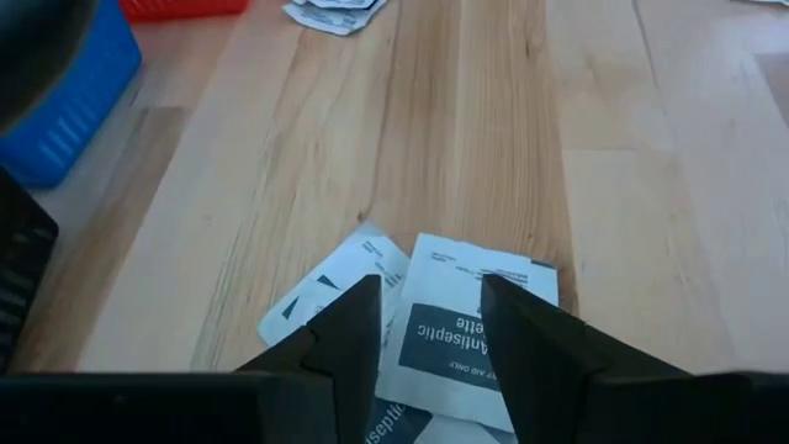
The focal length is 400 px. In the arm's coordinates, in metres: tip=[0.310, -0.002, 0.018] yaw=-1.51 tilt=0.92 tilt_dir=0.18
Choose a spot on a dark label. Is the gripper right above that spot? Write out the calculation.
Dark label: pixel (445, 345)
Where the gripper would land: (440, 325)
Offset right in the image ≈ 0.001 m
Offset up in the image ≈ -0.006 m
Image right, in the arm's axes = (cos(yaw), sin(yaw)) = (cos(-1.51), sin(-1.51)) = (0.061, -0.998)
Image up, in the arm's axes = (-sin(yaw), cos(yaw)) = (0.998, 0.061)
Move = offset right * image right + offset up * image up = 0.001 * (0.061, -0.998) + (-0.006) * (0.998, 0.061) = (-0.006, -0.001) m
Target = tip + move = (0.310, -0.002) + (-0.006, -0.001) = (0.304, -0.003) m
Length of the move = sqrt((-0.006)^2 + (-0.001)^2) = 0.006 m
Lined up (within 0.02 m)? 0.006 < 0.02, so yes
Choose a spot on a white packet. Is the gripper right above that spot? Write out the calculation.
White packet: pixel (437, 378)
Where the gripper would land: (440, 325)
Offset right in the image ≈ -0.002 m
Offset up in the image ≈ -0.016 m
Image right, in the arm's axes = (cos(yaw), sin(yaw)) = (cos(-1.51), sin(-1.51)) = (0.061, -0.998)
Image up, in the arm's axes = (-sin(yaw), cos(yaw)) = (0.998, 0.061)
Move = offset right * image right + offset up * image up = -0.002 * (0.061, -0.998) + (-0.016) * (0.998, 0.061) = (-0.016, 0.001) m
Target = tip + move = (0.310, -0.002) + (-0.016, 0.001) = (0.294, -0.001) m
Length of the move = sqrt((-0.016)^2 + 0.001^2) = 0.016 m
Lined up (within 0.02 m)? 0.016 < 0.02, so yes
